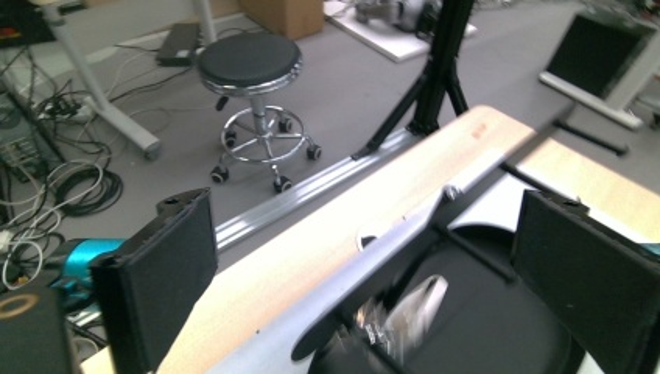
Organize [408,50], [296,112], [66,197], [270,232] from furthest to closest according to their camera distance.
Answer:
[408,50] > [296,112] > [66,197] > [270,232]

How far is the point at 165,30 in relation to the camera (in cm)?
204.7

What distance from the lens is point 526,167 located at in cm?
47.9

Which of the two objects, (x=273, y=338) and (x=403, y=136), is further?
(x=403, y=136)

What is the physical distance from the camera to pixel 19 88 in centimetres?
135.5

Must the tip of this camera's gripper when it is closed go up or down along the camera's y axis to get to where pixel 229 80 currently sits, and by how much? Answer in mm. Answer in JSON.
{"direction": "up", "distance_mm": 305}

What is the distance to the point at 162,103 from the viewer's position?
1570mm

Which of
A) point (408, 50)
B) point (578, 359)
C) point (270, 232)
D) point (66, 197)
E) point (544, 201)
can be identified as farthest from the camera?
point (408, 50)

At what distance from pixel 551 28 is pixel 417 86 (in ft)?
5.42

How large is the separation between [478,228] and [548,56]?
2.15 m

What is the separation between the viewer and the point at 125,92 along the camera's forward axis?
162.3cm

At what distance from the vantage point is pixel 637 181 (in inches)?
52.57

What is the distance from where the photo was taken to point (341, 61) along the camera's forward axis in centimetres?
188.8

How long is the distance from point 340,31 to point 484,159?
1910mm

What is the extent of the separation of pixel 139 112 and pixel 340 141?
919mm

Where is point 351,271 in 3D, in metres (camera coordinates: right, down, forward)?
(0.022, 0.089, 0.354)

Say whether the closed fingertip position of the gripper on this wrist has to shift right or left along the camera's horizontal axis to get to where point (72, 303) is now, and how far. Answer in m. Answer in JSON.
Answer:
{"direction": "left", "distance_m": 0.060}

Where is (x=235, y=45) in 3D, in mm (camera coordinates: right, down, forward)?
(-297, -443, 1057)

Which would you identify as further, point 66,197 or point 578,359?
point 66,197

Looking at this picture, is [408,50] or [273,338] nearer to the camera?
[273,338]

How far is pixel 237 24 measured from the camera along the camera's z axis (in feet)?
7.14

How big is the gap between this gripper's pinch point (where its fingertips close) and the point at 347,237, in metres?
0.29

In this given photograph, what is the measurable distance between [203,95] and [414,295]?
156.6cm

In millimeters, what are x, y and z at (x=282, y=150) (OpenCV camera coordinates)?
(-188, -145, 1336)

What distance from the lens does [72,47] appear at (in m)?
1.22

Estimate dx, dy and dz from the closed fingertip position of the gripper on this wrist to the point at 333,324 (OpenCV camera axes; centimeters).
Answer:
(-0.8, 4.8, 2.2)

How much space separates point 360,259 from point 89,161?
1.36 metres
